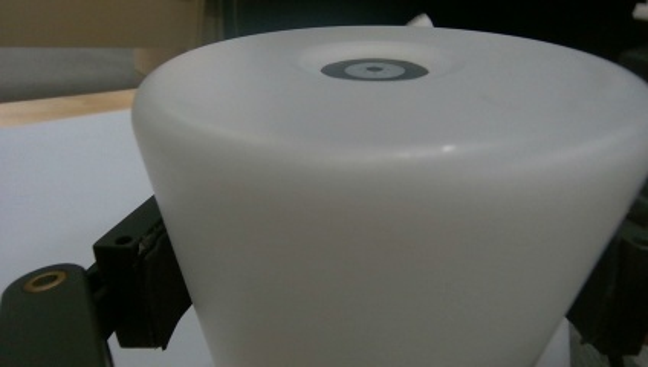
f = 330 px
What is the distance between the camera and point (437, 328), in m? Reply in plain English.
Point (437, 328) sits about 0.050 m away.
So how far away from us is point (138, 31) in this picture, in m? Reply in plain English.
The camera is 1.536 m from point (138, 31).
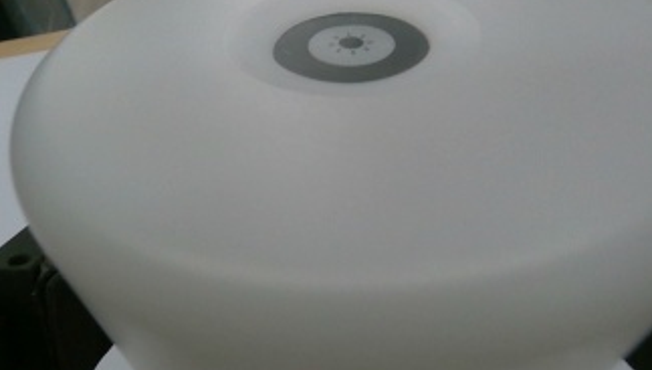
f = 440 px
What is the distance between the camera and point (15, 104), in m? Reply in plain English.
Point (15, 104) sits about 0.274 m away.
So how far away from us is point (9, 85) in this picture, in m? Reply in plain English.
The camera is 0.291 m from point (9, 85).
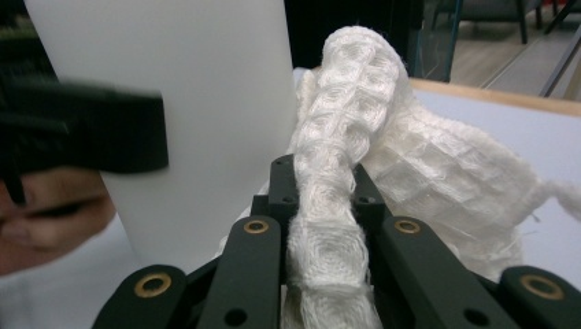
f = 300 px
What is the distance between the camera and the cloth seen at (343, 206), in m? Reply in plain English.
The cloth seen at (343, 206) sits about 0.077 m away.
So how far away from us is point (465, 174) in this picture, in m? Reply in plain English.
The camera is 0.097 m from point (465, 174).
